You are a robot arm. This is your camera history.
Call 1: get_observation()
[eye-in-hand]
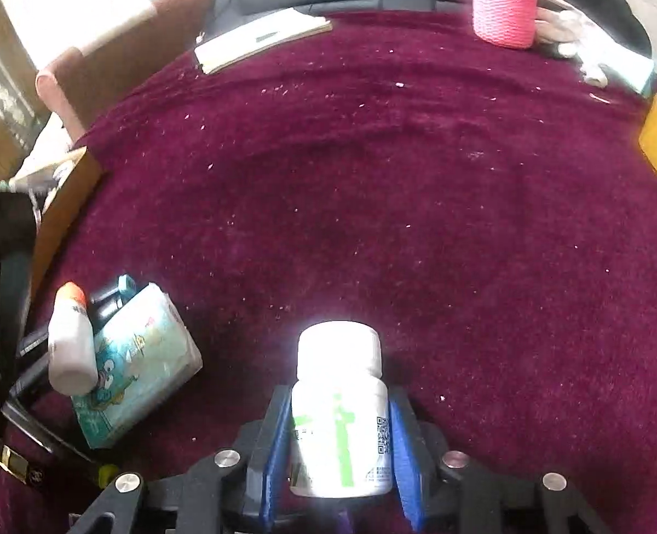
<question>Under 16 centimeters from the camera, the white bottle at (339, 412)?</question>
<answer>yes</answer>
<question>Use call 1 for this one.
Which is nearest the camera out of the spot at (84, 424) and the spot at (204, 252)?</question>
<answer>the spot at (84, 424)</answer>
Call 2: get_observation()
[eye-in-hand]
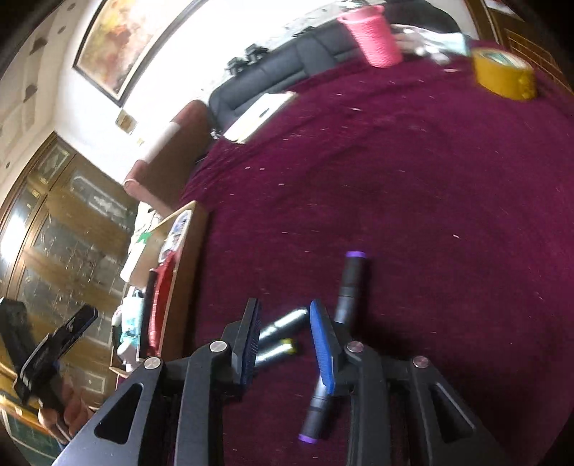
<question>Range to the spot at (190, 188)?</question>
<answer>around 51.7 centimeters</answer>
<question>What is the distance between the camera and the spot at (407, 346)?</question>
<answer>around 11.8 centimeters</answer>
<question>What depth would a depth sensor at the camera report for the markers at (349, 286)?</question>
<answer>around 15.3 centimeters</answer>
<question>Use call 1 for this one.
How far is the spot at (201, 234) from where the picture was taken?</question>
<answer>around 19.9 centimeters</answer>
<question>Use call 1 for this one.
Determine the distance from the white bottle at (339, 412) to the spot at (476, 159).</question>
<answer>around 17.5 centimeters</answer>
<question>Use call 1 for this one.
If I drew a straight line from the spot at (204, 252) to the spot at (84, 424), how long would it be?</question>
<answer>around 12.0 centimeters</answer>
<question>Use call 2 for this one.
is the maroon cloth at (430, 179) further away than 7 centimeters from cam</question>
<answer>yes</answer>
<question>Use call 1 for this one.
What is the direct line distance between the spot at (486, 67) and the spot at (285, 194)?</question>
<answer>around 25.3 centimeters</answer>
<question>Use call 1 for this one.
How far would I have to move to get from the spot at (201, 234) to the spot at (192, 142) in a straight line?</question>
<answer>around 12.7 centimeters</answer>
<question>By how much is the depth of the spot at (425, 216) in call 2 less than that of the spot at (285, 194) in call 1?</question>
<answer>5.0 centimeters</answer>
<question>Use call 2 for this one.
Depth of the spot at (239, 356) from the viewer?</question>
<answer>around 7.4 centimeters</answer>
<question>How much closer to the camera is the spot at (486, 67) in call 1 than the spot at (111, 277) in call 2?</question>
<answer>210.2 centimeters</answer>
